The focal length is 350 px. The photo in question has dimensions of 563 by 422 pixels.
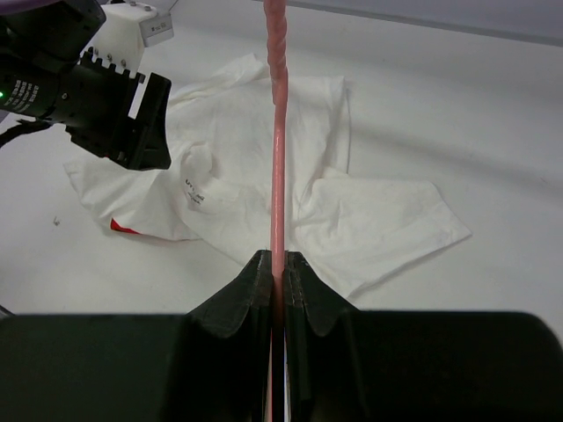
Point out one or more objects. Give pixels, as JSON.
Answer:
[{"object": "pinkish-red wire hanger", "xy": [278, 158]}]

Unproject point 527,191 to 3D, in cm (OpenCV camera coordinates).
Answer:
(31.7, -2.4, 43.6)

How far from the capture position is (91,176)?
48.6 cm

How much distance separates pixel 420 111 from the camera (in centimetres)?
51.6

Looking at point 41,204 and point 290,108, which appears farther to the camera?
point 41,204

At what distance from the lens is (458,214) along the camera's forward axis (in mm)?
439

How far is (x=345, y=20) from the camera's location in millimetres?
629

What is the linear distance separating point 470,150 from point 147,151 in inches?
16.40

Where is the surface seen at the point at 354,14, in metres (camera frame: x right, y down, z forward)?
(0.143, -0.365, 0.643)

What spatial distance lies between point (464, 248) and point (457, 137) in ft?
0.542

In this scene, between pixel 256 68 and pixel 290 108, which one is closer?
pixel 290 108

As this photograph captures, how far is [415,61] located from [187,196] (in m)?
0.422

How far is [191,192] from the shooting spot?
513 mm

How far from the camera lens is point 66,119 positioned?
287 millimetres

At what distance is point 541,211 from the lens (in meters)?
0.422

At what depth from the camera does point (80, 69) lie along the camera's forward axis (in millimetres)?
280

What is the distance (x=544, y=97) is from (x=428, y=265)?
311mm

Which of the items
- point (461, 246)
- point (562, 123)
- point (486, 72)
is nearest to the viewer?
point (461, 246)
